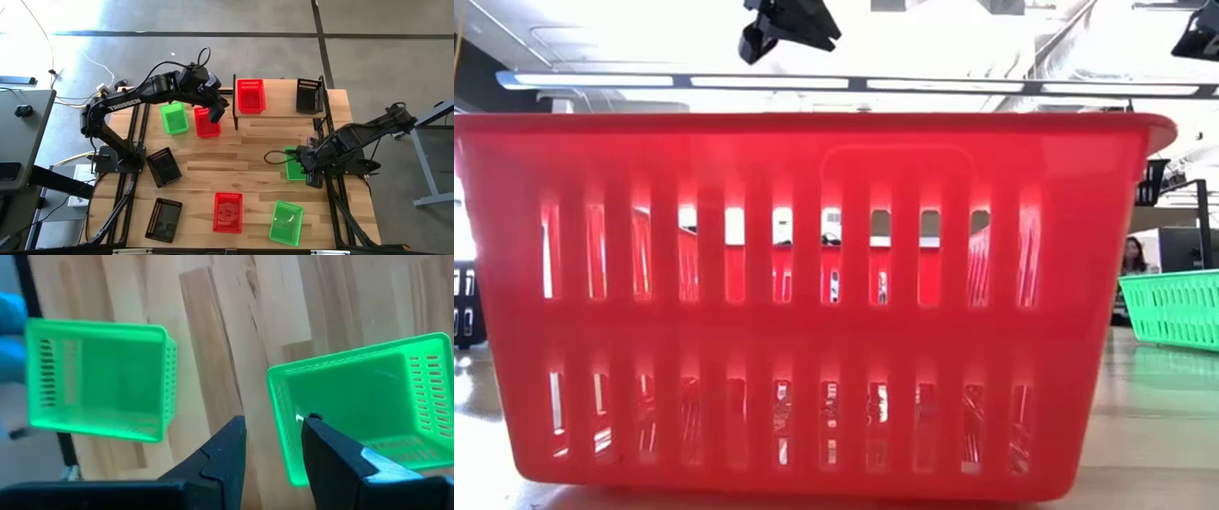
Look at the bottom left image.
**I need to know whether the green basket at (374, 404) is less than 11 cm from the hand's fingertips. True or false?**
false

